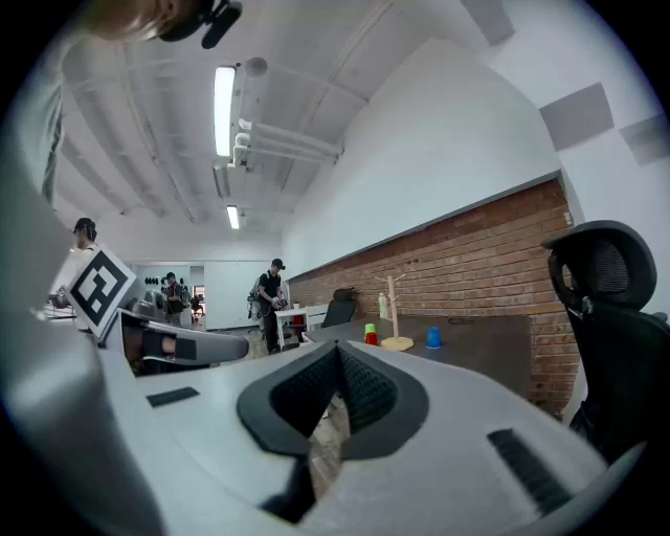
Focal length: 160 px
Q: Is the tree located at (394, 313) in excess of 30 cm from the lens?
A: Yes
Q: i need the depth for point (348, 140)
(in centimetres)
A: About 175.5 cm
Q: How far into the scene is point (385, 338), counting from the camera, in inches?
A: About 31.3 in
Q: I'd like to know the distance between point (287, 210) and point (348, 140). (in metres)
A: About 2.683 m
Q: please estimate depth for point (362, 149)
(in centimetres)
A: About 151.6 cm
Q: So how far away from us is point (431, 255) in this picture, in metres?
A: About 1.078 m
